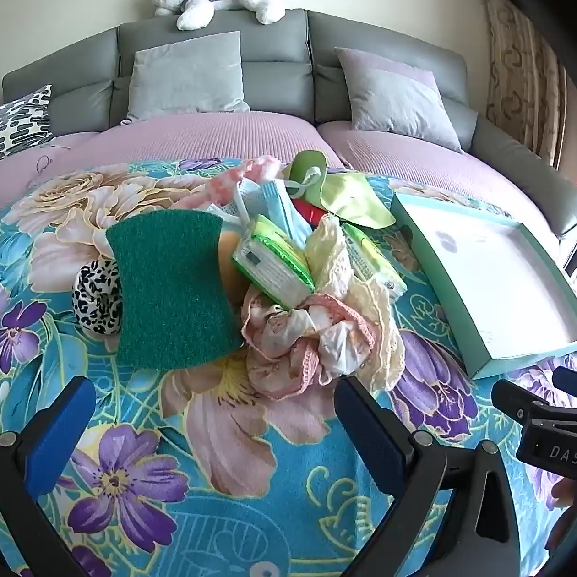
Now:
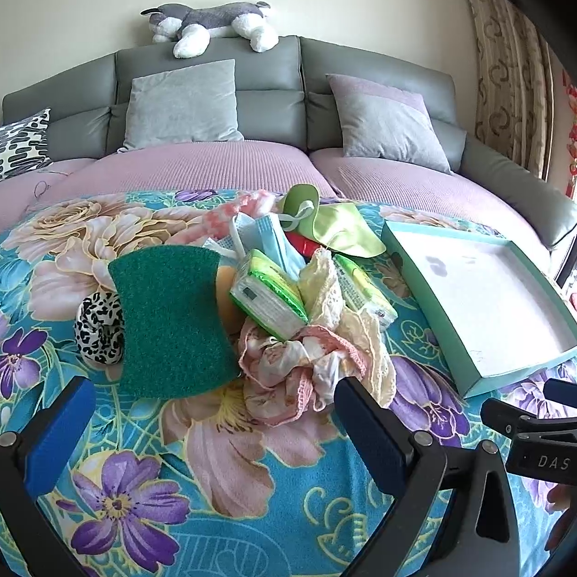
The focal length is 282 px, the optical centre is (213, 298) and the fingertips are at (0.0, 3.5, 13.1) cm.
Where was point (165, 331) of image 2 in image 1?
[164, 298]
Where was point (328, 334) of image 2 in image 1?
[336, 303]
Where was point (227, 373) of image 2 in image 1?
[229, 343]
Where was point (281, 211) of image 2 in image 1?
[287, 178]
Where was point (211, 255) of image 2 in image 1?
[214, 220]
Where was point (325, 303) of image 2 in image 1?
[332, 271]
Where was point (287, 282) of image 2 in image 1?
[293, 249]
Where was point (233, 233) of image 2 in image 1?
[237, 198]
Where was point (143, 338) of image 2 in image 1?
[141, 306]
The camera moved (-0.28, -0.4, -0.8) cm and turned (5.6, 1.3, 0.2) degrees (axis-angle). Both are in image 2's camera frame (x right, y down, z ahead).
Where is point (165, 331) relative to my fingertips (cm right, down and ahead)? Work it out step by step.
Same point in image 1: (164, 298)
Lens distortion: small
With the camera's turn undone = (164, 298) rotated by (-5.6, -1.3, -0.2) degrees = (157, 326)
Disparity in x = 157 − 165 = -8 px, too small to triangulate
Depth ≈ 16.6 cm
Right of the camera = (x − centre x) × depth / focal length = (165 − 213) × 16.6 / 282 = -2.8 cm
Down from the camera = (y − centre y) × depth / focal length = (331 − 298) × 16.6 / 282 = 1.9 cm
Offset = (right, down, depth) − fingertips = (-2.8, 1.9, 16.6) − (0.0, 3.5, 13.1) = (-2.8, -1.6, 3.5) cm
If I closed now, would that point be between the fingertips? no
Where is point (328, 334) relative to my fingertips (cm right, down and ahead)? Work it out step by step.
Same point in image 1: (336, 303)
Lens distortion: small
With the camera's turn undone = (336, 303) rotated by (-5.6, -1.3, -0.2) degrees = (329, 330)
Disparity in y = 330 − 334 = -4 px, too small to triangulate
Depth ≈ 14.8 cm
Right of the camera ≈ 6.5 cm
Down from the camera ≈ 2.0 cm
Offset = (right, down, depth) − fingertips = (6.5, 2.0, 14.8) − (0.0, 3.5, 13.1) = (6.5, -1.5, 1.7) cm
If I closed now, would that point be between the fingertips? no
